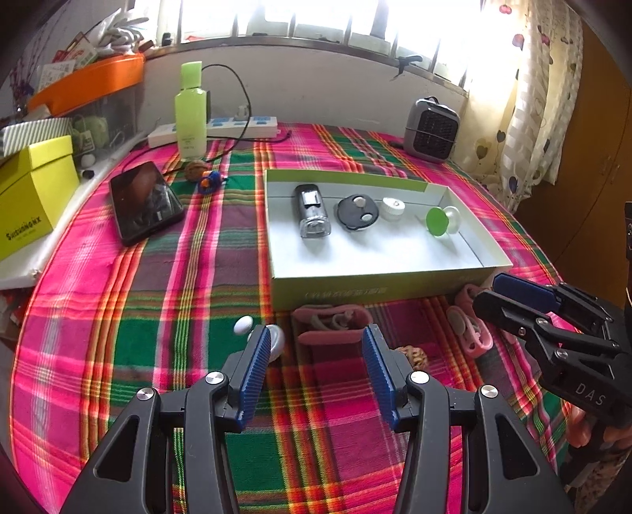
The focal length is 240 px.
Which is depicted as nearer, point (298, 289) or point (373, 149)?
point (298, 289)

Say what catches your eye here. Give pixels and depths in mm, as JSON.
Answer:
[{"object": "tray", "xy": [379, 291], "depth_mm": 168}]

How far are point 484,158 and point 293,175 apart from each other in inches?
28.72

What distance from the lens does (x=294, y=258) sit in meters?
0.20

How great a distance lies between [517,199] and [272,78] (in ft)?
3.29

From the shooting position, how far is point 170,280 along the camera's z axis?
16.9cm

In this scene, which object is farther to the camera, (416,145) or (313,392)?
(416,145)

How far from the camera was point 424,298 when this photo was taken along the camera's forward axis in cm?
19.3

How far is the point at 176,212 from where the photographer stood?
0.21 m

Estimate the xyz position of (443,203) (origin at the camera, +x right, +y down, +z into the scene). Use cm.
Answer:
(17.5, -9.0, 29.3)

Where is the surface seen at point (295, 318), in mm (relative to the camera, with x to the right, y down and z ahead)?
(-14, 34, 164)

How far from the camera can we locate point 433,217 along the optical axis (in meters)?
0.25

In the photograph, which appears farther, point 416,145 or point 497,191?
point 497,191

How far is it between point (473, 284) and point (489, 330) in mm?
48

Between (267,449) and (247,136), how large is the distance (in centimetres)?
44.5

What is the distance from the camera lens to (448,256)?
0.774 ft

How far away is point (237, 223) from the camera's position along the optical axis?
0.22 metres

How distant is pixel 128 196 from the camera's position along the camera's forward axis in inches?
8.43
